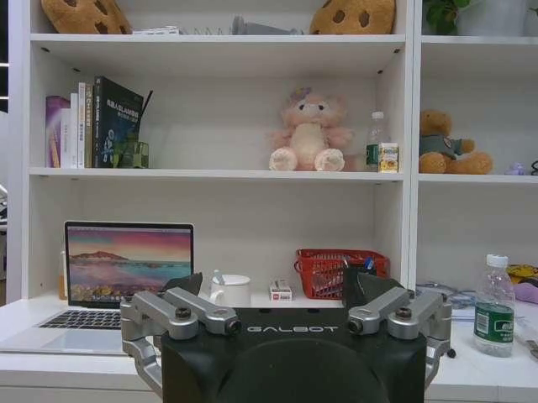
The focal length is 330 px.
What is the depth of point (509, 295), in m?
0.585
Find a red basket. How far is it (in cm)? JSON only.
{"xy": [320, 266], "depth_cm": 88.7}
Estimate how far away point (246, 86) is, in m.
1.070
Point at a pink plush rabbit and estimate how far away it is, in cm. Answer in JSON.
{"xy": [313, 138], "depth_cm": 93.5}
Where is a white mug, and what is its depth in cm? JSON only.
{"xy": [232, 294], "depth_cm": 69.6}
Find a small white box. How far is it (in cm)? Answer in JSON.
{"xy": [279, 289], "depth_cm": 92.6}
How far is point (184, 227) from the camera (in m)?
0.745
